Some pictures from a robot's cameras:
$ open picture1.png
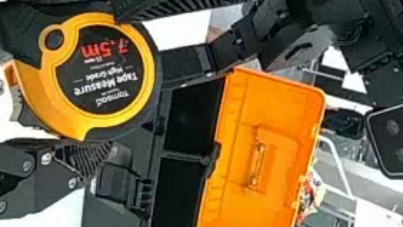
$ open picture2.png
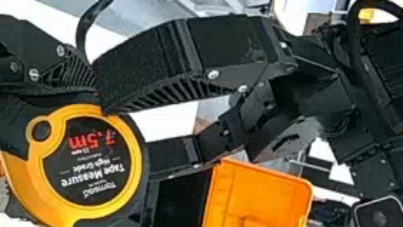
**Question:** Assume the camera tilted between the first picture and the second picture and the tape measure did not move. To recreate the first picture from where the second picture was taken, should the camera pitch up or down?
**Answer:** down

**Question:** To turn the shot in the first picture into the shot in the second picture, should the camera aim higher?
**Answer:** yes

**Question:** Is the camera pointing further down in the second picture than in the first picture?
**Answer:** no

